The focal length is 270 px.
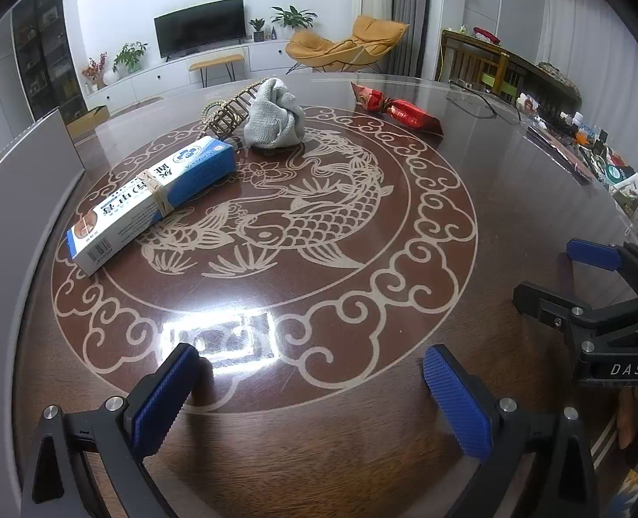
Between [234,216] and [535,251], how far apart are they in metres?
0.228

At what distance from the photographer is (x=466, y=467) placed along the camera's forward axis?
0.078m

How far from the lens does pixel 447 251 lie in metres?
0.155

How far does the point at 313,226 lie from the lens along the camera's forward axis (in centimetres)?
16.4

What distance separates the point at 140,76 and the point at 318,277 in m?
3.000

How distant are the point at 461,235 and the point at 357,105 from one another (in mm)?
242

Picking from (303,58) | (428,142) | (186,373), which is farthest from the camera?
(303,58)

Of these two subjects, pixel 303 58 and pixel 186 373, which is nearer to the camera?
pixel 186 373

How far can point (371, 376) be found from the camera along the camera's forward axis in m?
0.108

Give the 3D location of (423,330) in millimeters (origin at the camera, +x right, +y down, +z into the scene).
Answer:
(52, 35, 122)

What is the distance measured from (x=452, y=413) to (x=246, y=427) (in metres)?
0.082

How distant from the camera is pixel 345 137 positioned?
24.4 cm

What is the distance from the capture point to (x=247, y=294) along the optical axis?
0.133 metres

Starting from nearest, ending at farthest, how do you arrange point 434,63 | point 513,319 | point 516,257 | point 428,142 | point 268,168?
point 513,319 → point 516,257 → point 268,168 → point 428,142 → point 434,63

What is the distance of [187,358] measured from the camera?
0.096 meters

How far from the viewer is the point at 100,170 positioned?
0.227 m

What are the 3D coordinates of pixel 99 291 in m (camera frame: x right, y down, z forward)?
(-0.141, 0.019, 0.128)

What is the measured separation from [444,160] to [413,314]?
178 mm

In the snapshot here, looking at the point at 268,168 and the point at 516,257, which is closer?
the point at 516,257

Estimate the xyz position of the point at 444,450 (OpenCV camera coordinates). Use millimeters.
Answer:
(56, 83, 85)

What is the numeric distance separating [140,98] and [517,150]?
119.59 inches

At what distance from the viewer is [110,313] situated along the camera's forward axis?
120 millimetres

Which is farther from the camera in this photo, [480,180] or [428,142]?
[428,142]
